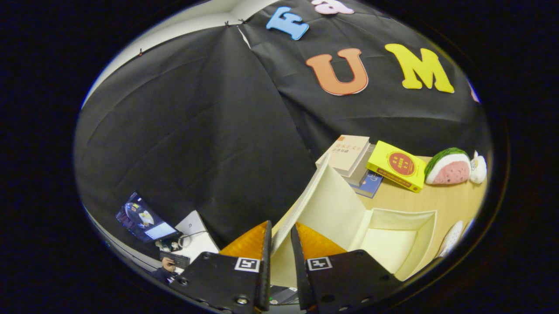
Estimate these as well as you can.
- Answer this for the image: the surface at column 276, row 165 closer to the camera than the surface at column 336, row 66? Format: JSON
- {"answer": false}
- Answer this for the image: the surface at column 339, row 79 closer to the camera than the surface at column 271, row 148? Format: JSON
- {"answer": true}
- Answer this for the image: the surface at column 346, row 84 closer to the camera than the surface at column 253, row 127? Format: JSON
- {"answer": true}
- How far into the scene is the surface at column 329, row 73, counting from the camera (cm)? No need to be exact. Format: JSON
- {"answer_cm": 55}
